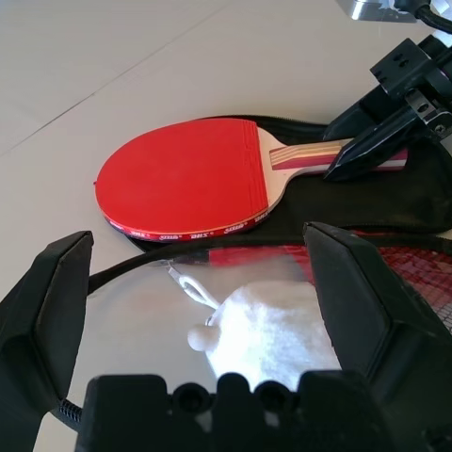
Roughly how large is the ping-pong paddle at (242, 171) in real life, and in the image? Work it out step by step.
True size ≈ 20.0 cm
Edges: (96, 193), (332, 159)
Size in pixels = √((332 − 96)² + (193 − 159)²) = 238 px
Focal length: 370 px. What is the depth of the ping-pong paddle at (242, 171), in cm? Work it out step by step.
Distance = focal length × true size / size in pixels = 370 × 20.0 / 238 = 31.1 cm
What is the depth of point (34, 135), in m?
0.455
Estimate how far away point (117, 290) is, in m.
0.282
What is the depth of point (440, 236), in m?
0.250
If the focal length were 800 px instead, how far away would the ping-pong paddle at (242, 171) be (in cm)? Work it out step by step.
Distance = focal length × true size / size in pixels = 800 × 20.0 / 238 = 67.2 cm
